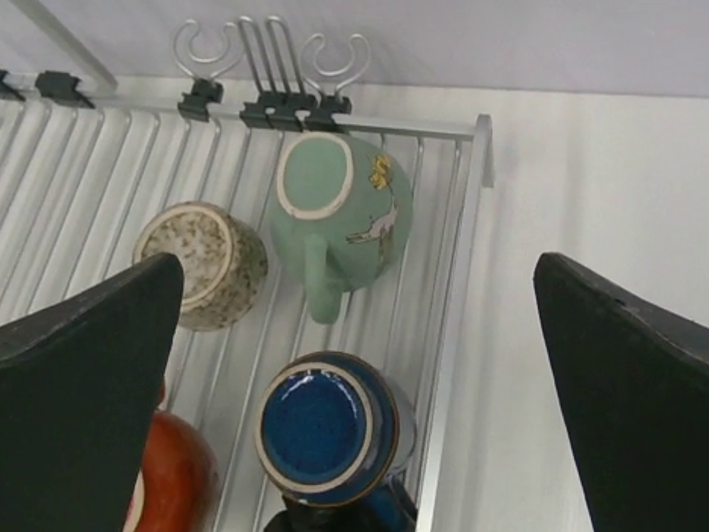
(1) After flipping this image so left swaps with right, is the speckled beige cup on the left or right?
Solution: Right
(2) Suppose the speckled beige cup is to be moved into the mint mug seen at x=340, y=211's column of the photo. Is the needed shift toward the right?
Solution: Yes
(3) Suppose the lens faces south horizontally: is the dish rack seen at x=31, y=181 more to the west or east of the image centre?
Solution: East
